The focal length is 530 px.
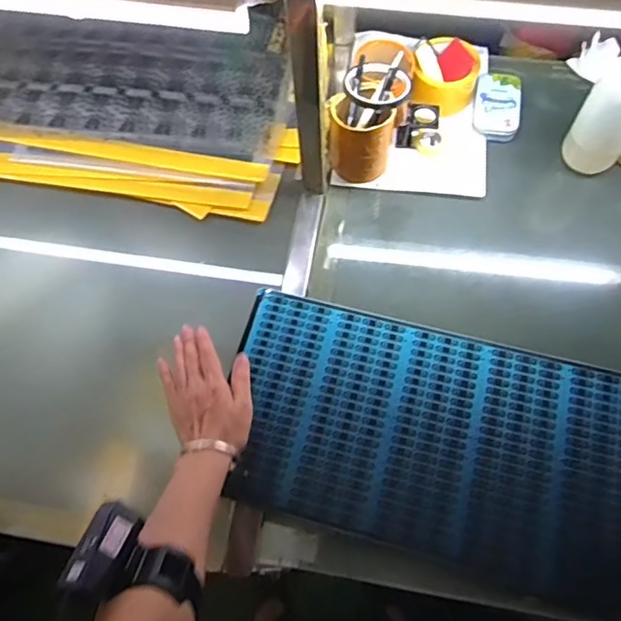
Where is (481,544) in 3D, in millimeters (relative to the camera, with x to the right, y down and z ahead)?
(182, 250, 561)

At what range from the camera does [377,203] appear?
2.414 ft

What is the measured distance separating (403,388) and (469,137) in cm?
39.8

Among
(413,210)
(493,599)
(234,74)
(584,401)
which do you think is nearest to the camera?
(493,599)

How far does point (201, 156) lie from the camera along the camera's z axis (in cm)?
77.2

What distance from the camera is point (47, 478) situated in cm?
68.5

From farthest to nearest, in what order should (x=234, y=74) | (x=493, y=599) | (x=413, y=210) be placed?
(x=234, y=74) > (x=413, y=210) > (x=493, y=599)

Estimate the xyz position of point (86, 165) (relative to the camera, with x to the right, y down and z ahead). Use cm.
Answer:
(-32.2, -20.8, 77.8)

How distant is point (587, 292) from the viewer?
26.33 inches

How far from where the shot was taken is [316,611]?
4.013 ft

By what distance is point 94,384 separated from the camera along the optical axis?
77.1 cm

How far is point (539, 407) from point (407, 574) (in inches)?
9.52

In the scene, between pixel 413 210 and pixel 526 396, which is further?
pixel 413 210

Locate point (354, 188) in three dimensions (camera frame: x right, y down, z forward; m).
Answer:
(0.063, -0.172, 0.752)

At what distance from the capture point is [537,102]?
81.8cm

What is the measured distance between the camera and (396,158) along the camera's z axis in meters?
0.78

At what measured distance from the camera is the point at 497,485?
0.58 meters

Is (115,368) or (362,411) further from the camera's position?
(115,368)

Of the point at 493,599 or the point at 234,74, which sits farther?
the point at 234,74

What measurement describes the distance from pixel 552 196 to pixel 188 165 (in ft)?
1.70

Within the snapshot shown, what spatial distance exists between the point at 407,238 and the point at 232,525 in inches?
16.92

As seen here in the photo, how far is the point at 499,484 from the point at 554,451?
0.07 metres

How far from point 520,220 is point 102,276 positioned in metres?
0.64
